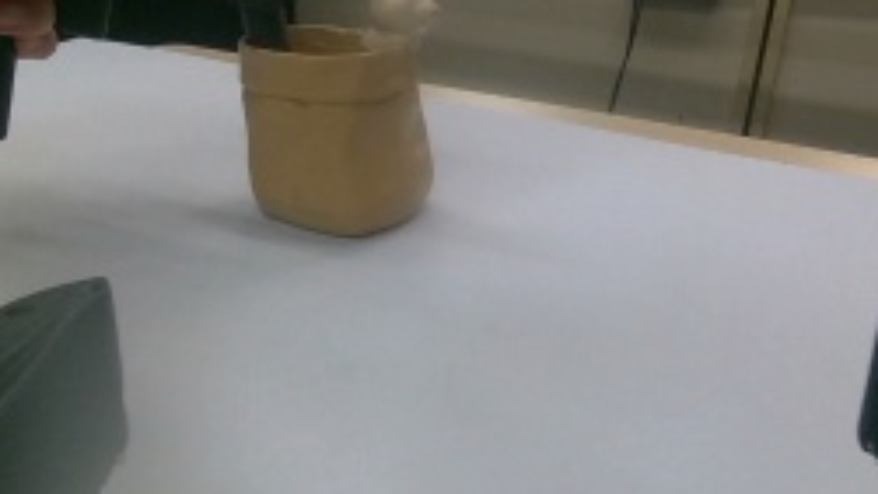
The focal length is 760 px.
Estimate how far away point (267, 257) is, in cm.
31.4
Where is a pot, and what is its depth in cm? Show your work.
Location: (337, 134)
Edge pixels: (249, 138), (423, 122)
Size in pixels = √((423 − 249)² + (138 − 122)²) = 175 px
Actual size ≈ 7.6 cm
Distance from the camera = focal length × actual size / size in pixels = 760 × 7.6 / 175 = 33.0 cm
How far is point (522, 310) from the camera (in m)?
0.280
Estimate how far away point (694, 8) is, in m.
1.398
